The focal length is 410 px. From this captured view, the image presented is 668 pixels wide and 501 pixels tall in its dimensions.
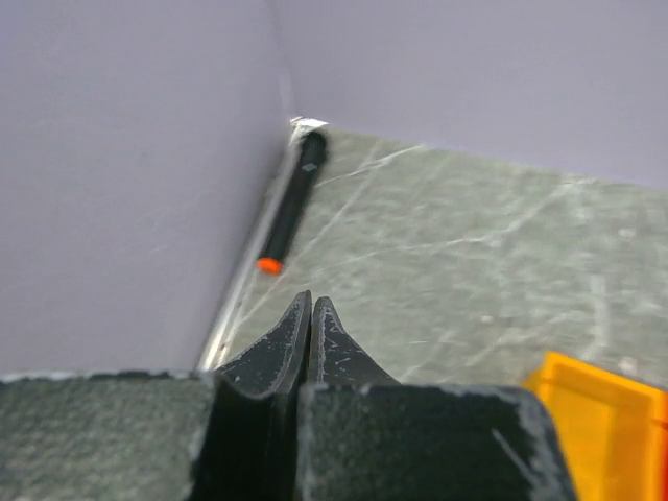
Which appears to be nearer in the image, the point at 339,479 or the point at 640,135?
the point at 339,479

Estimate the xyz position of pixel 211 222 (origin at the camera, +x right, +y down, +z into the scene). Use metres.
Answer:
(-0.155, -0.039, 0.521)

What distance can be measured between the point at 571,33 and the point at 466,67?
125 mm

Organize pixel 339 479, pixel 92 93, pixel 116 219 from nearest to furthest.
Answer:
pixel 339 479
pixel 92 93
pixel 116 219

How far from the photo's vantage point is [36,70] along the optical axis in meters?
0.26

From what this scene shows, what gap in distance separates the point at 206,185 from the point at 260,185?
0.530ft

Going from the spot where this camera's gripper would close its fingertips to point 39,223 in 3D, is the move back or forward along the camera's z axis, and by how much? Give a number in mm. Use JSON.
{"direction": "forward", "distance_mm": 137}

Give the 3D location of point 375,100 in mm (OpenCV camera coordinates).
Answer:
(67, -241, 644)

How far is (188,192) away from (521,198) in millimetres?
481

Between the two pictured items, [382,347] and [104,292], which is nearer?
[104,292]

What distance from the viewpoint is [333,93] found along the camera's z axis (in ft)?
2.16

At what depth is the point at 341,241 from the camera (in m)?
0.61

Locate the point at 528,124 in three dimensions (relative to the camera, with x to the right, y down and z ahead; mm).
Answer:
(288, -189, 596)

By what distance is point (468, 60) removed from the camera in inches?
21.20

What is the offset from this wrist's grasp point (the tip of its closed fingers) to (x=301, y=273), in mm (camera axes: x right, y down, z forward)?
(-40, 12, 442)

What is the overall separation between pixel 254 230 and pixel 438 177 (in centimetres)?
30.3

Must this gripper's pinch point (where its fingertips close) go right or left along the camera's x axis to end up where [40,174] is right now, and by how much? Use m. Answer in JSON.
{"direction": "left", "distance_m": 0.196}

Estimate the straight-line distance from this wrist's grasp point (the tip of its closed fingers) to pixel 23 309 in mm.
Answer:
258

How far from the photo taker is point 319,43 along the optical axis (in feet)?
1.92

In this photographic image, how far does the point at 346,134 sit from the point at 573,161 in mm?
363

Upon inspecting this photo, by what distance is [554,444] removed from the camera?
3.2cm

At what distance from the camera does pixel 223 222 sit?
0.56 metres

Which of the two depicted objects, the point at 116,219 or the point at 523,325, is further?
the point at 523,325

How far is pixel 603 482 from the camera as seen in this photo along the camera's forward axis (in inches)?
17.84

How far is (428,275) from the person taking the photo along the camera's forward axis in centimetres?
57.8

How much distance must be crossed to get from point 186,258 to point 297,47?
356 millimetres

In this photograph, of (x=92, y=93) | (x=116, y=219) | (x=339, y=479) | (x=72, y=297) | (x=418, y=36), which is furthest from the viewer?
(x=418, y=36)
